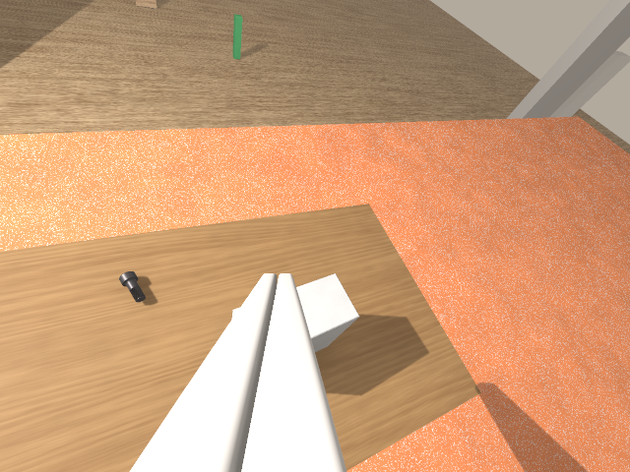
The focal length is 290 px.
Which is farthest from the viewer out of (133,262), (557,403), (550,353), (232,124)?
(232,124)

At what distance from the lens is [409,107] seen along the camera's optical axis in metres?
2.204

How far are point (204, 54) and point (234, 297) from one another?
81.42 inches

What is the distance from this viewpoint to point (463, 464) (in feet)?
0.966

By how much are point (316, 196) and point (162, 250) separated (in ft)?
0.774

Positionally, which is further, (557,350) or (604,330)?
(604,330)

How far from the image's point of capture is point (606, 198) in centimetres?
74.5

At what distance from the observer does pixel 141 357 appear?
10.80 inches

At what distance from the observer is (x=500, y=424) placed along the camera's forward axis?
1.079 ft

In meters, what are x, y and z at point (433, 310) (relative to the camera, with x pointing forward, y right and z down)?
(0.396, 0.164, 0.103)

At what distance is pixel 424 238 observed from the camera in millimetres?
475

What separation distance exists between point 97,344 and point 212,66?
1.975 metres

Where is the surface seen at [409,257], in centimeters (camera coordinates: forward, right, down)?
(44.1, 14.5, 3.3)

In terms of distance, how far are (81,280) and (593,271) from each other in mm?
810

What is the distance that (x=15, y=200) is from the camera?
33.1 centimetres

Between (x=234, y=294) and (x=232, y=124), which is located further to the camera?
(x=232, y=124)

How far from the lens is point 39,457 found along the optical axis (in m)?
0.220
